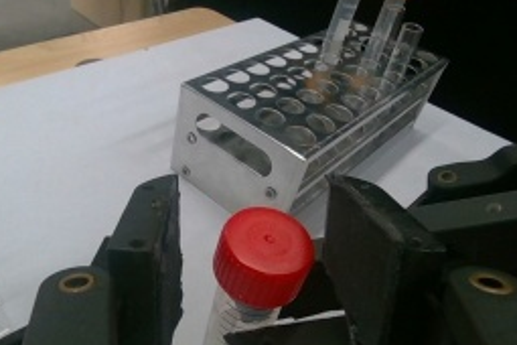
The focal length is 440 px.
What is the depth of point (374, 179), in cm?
36.9
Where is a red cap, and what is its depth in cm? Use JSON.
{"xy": [264, 252], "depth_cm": 9.2}
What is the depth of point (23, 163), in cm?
32.0
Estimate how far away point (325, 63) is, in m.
0.35
